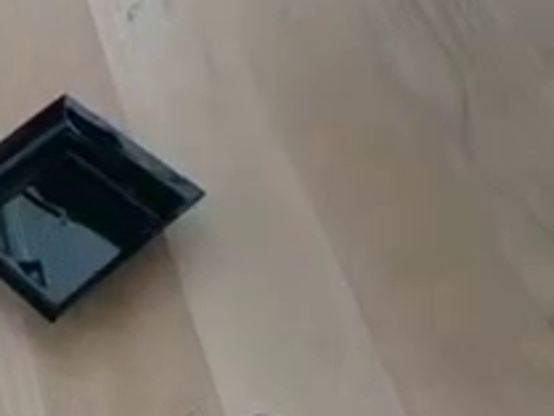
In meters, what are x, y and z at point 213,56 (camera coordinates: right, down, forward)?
(-0.024, -0.054, 0.319)

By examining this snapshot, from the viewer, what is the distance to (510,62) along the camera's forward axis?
0.325 meters

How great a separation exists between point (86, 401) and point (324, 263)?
0.083 meters

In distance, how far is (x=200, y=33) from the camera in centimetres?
32.6

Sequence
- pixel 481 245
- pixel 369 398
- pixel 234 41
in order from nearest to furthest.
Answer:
1. pixel 369 398
2. pixel 481 245
3. pixel 234 41

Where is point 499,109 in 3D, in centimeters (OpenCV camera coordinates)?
(6.9, -3.1, 31.1)

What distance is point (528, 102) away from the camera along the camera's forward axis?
0.314m

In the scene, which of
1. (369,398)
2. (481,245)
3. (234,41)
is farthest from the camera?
(234,41)

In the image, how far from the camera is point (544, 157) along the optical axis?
11.80 inches

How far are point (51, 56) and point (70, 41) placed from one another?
10 millimetres

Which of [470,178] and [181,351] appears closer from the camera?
[181,351]

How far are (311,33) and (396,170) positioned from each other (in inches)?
2.70

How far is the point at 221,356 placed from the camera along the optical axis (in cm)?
24.4

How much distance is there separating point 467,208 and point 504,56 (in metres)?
0.069

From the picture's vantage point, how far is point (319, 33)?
32.9 centimetres

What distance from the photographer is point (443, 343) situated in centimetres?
25.4

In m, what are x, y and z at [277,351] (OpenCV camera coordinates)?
(-0.001, 0.041, 0.247)

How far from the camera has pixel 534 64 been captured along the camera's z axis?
12.82 inches

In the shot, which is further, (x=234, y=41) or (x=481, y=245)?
(x=234, y=41)

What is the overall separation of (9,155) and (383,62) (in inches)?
5.28

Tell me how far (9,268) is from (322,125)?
0.381ft

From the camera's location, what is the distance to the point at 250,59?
319 millimetres
